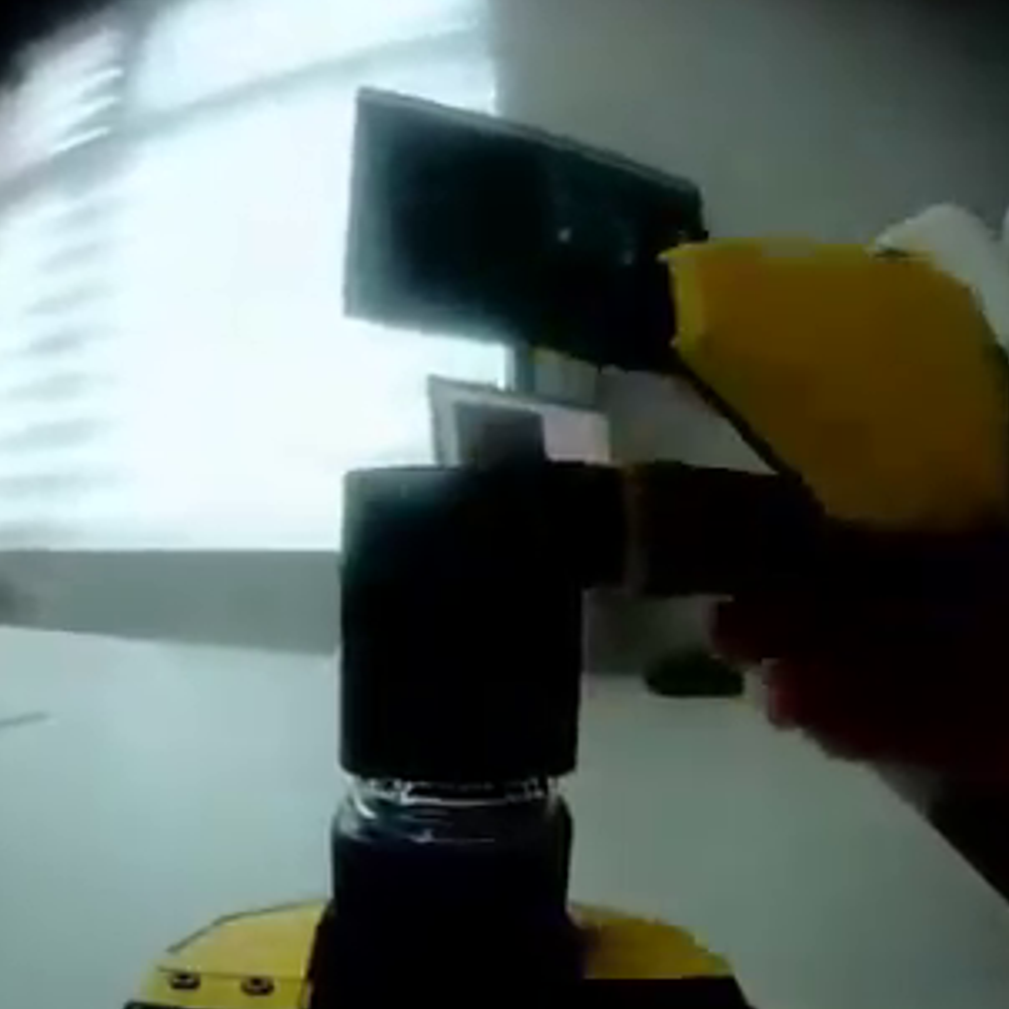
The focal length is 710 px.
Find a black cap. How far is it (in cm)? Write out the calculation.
Pixel: (466, 572)
Edges: (464, 469), (464, 783)
Apparent size = 783 - 469 = 314 px
True size: about 3.8 cm
Depth = focal length * true size / apparent size = 710 * 3.8 / 314 = 8.6 cm
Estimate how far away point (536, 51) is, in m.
1.236
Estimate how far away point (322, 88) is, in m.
1.417
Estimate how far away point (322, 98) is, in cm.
141.5
